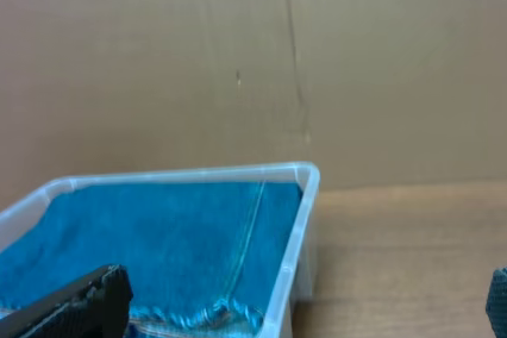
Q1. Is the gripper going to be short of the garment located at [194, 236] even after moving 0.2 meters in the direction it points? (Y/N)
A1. Y

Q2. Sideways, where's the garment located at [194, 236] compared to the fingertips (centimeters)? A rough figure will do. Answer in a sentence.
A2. To line the gripper up with the garment located at [194, 236], it needs to move 12 centimeters left.

